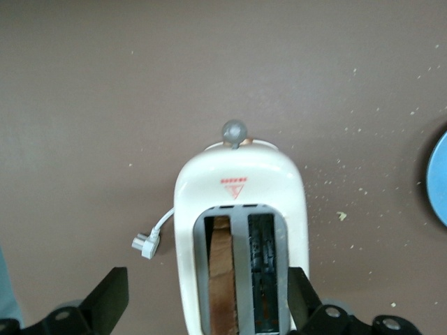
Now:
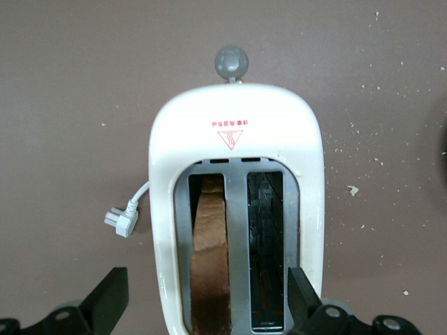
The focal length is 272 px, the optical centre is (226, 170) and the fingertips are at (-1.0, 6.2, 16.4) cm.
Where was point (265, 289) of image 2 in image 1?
[267, 302]
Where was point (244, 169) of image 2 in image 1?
[245, 212]
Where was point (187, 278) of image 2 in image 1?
[204, 296]
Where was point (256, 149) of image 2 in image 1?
[253, 198]
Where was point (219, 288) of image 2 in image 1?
[229, 303]
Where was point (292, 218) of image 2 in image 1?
[283, 248]
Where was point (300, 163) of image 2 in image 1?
[287, 208]
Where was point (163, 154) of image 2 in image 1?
[185, 203]
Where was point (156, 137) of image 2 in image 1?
[180, 191]
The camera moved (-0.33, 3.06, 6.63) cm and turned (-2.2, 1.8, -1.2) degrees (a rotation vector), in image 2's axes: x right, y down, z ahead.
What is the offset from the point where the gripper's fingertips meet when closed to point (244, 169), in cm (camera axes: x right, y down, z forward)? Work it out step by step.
Same point in image 1: (245, 212)
Lens distortion: small
Corrected for the turn = (245, 212) rotated by (2.2, -1.8, 1.2) degrees = (236, 202)
Disparity in y = 202 - 169 = 33 px
Pixels from centre = 202 - 170 = 32 px
Depth = (focal length * move down - pixels from centre * move ahead) / disparity = (272 * 3.06 - 32 * 6.63) / 33 = (832.32 - 212.16) / 33 = 620.16 / 33 = 18.8 cm
Right of the camera = (x - centre x) * depth / focal length = (244 - 226) * 18.8 / 272 = 1.2 cm
Down from the camera = (y - centre y) * depth / focal length = (169 - 170) * 18.8 / 272 = -0.1 cm
Offset = (right, down, depth) - fingertips = (1.2, -0.1, 18.8) - (-1.0, 6.2, 16.4) = (2.2, -6.3, 2.4) cm
Between the fingers? no
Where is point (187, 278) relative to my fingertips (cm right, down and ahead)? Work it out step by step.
Same point in image 1: (204, 296)
Lens distortion: small
Corrected for the turn = (204, 296) rotated by (2.2, -1.8, 1.2) degrees = (193, 283)
Disparity in x = 193 - 187 = 6 px, too small to triangulate
Depth by eye ~ 20.2 cm
Right of the camera = (x - centre x) * depth / focal length = (187 - 226) * 20.2 / 272 = -2.9 cm
Down from the camera = (y - centre y) * depth / focal length = (278 - 170) * 20.2 / 272 = 8.0 cm
Offset = (right, down, depth) - fingertips = (-2.9, 8.0, 20.2) - (-1.0, 6.2, 16.4) = (-1.9, 1.8, 3.8) cm
Between the fingers? no
